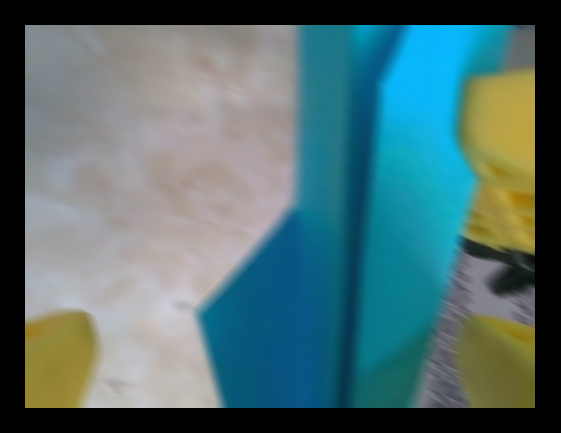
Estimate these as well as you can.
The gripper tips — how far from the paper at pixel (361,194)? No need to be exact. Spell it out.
five centimetres
